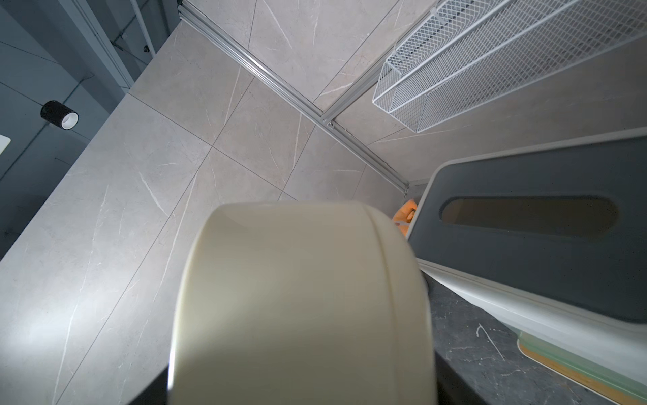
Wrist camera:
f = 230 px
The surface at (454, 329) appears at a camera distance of 20 inches.
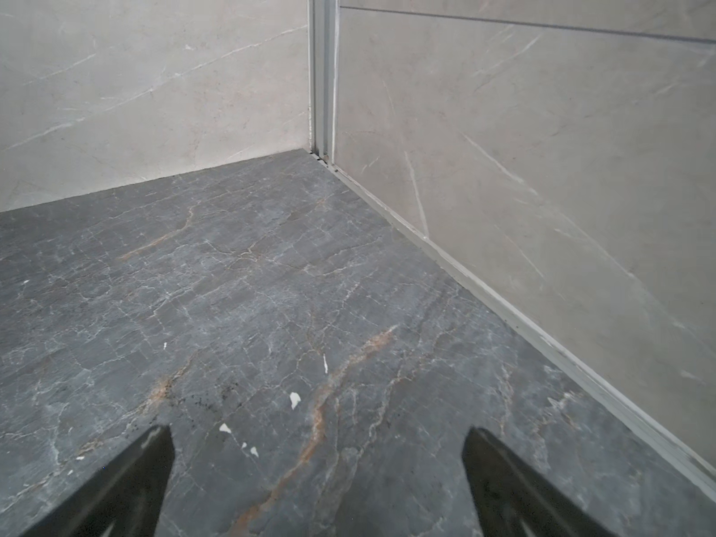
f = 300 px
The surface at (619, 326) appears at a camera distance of 11 inches.
